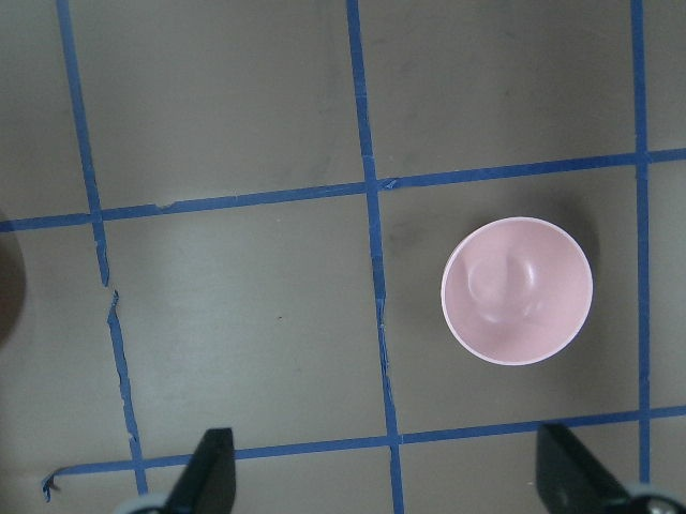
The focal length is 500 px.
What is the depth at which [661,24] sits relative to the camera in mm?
414

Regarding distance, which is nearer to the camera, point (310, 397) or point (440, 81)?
point (440, 81)

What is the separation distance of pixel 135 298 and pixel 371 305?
214 mm

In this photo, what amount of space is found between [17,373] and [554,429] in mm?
489

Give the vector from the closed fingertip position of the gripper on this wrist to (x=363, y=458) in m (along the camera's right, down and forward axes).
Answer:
(0.006, 0.133, 0.313)

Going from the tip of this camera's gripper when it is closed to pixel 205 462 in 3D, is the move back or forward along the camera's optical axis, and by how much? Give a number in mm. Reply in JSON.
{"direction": "back", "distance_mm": 36}

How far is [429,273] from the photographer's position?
0.447 m

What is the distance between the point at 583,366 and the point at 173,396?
38.3 cm

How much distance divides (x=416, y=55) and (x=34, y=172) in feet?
1.133

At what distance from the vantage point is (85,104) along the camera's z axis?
425 mm

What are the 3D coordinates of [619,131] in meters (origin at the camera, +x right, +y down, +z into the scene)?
(0.237, -0.110, 0.428)

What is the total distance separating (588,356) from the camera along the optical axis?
0.459 metres

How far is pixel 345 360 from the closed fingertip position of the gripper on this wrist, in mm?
301

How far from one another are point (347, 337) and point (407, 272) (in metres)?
0.081

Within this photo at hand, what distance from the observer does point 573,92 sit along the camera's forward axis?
0.423 m

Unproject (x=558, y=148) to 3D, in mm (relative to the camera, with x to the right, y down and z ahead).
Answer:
(186, -96, 430)

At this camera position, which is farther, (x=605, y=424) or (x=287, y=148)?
(x=605, y=424)

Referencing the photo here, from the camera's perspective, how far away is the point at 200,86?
16.63 inches

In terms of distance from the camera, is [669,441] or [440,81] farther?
[669,441]

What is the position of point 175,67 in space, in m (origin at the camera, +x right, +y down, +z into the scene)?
(-0.143, -0.162, 0.420)

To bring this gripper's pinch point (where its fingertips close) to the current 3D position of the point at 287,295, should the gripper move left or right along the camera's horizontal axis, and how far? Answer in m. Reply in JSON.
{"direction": "left", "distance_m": 0.063}

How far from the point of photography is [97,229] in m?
0.441

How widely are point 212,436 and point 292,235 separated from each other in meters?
0.311

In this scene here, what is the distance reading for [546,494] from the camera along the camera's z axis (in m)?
0.139

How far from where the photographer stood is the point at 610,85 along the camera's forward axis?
0.422 m
